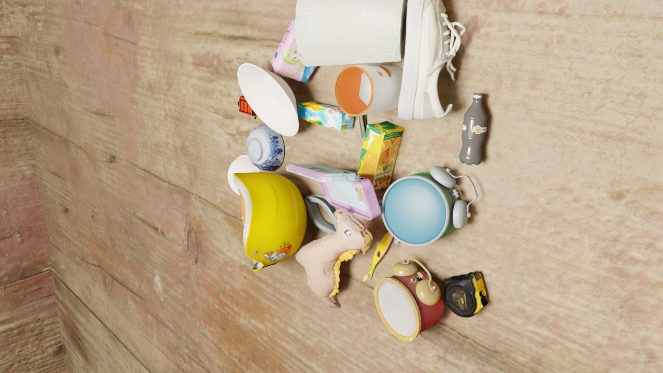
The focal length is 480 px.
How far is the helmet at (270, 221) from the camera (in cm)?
103.9
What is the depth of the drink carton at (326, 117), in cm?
94.1
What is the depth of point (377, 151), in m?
0.843
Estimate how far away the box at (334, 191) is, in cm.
88.1
